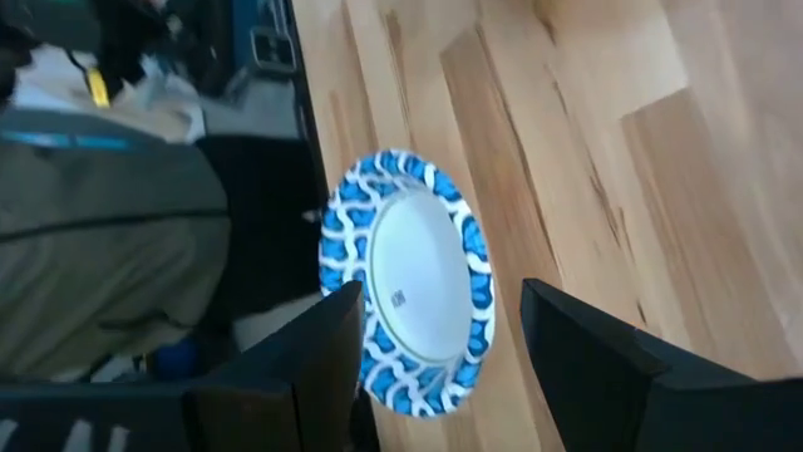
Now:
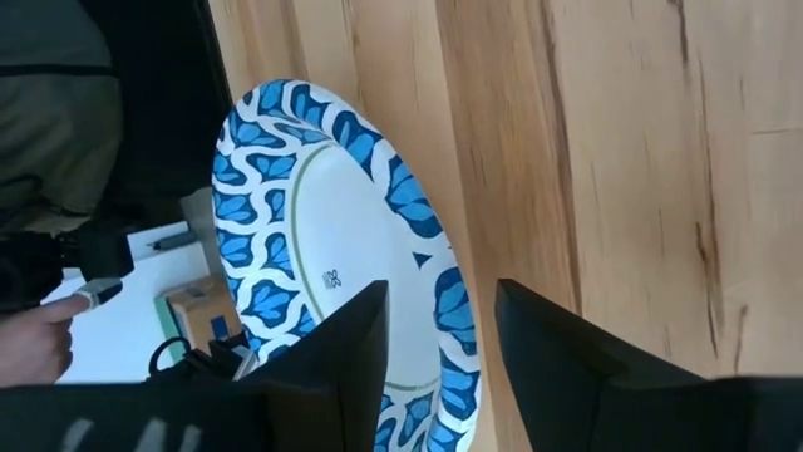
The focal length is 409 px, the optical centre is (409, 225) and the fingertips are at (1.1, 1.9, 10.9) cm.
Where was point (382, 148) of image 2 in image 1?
[429, 167]
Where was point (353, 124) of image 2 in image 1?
[414, 160]
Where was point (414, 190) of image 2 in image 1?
[447, 182]
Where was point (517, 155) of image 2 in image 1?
[502, 170]
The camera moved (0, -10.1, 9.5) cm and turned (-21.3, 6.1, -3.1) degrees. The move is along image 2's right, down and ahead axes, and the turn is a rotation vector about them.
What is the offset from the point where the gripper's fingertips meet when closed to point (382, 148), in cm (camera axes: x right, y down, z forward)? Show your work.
Match in image 1: (429, 167)
Lens distortion: small
Corrected for the turn = (429, 167) rotated by (21.3, -6.1, 3.1) degrees = (393, -5)
Disparity in y = -5 - 148 = -153 px
Pixels from centre = -5 - 225 = -230 px
Depth = (focal length * move down - pixels from centre * move ahead) / disparity = (409 * (-10.1) - (-230) * 9.5) / (-153) = (-4130.9 - (-2185)) / (-153) = -1945.9 / (-153) = 12.7 cm
Right of the camera = (x - centre x) * depth / focal length = (382 - 409) * 12.7 / 409 = -0.8 cm
Down from the camera = (y - centre y) * depth / focal length = (148 - 225) * 12.7 / 409 = -2.4 cm
From the fingertips = (right, down, depth) - fingertips = (-0.8, -2.4, 12.7) - (1.1, 1.9, 10.9) = (-1.9, -4.3, 1.8) cm
Between the fingers? no
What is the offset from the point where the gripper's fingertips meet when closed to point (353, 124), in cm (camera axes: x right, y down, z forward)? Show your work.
Match in image 1: (414, 160)
Lens distortion: small
Corrected for the turn = (414, 160) rotated by (21.3, -6.1, 3.1) degrees = (376, -16)
Disparity in y = -16 - 124 = -140 px
Pixels from centre = -16 - 225 = -241 px
Depth = (focal length * move down - pixels from centre * move ahead) / disparity = (409 * (-10.1) - (-241) * 9.5) / (-140) = (-4130.9 - (-2289.5)) / (-140) = -1841.4 / (-140) = 13.2 cm
Right of the camera = (x - centre x) * depth / focal length = (353 - 409) * 13.2 / 409 = -1.8 cm
Down from the camera = (y - centre y) * depth / focal length = (124 - 225) * 13.2 / 409 = -3.3 cm
From the fingertips = (right, down, depth) - fingertips = (-1.8, -3.3, 13.2) - (1.1, 1.9, 10.9) = (-2.9, -5.2, 2.3) cm
Between the fingers? no
